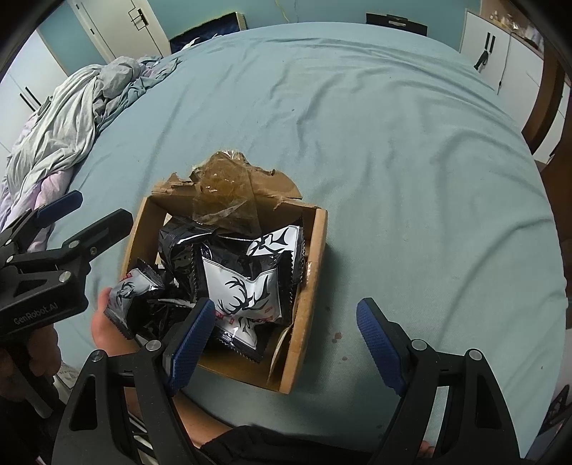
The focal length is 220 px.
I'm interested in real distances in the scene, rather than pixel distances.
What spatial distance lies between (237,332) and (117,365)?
10.9 centimetres

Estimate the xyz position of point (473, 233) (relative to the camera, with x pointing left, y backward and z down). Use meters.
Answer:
(-0.213, -0.183, -0.011)

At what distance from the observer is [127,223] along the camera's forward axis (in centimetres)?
11.4

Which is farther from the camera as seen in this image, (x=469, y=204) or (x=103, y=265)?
(x=103, y=265)

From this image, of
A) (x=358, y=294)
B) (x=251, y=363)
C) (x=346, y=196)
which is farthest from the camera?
(x=346, y=196)

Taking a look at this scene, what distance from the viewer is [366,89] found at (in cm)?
28.8

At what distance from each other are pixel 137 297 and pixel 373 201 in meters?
0.239

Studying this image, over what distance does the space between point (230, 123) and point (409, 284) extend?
12.82 inches

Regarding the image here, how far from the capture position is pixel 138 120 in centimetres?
40.0

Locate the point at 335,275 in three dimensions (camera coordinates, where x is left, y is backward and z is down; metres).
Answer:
(-0.047, -0.200, 0.030)

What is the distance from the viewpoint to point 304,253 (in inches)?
5.48

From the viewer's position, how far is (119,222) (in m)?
0.106

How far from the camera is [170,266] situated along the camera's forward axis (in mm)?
153

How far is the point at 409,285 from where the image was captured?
18.3 centimetres

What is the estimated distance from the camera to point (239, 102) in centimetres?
32.4

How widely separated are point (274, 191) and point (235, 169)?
32 millimetres

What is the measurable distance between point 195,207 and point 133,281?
84 millimetres

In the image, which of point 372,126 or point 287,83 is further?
point 287,83

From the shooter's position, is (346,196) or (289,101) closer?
(346,196)

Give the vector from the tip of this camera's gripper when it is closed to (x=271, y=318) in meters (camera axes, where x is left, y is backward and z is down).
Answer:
(0.009, -0.008, 0.012)

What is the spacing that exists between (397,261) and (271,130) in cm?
23.3

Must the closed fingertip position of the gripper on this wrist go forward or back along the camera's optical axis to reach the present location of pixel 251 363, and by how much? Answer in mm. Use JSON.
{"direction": "forward", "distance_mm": 28}

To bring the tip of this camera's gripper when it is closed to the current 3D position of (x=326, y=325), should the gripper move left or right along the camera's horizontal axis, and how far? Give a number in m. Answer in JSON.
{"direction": "right", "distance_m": 0.036}

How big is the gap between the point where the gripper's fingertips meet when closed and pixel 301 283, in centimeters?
1.6

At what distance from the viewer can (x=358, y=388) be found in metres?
0.161

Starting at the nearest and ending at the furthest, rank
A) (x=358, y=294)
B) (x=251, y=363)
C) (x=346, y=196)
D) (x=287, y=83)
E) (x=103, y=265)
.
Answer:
1. (x=251, y=363)
2. (x=358, y=294)
3. (x=346, y=196)
4. (x=103, y=265)
5. (x=287, y=83)

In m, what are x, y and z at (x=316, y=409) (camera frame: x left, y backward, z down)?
(-0.029, -0.160, 0.154)
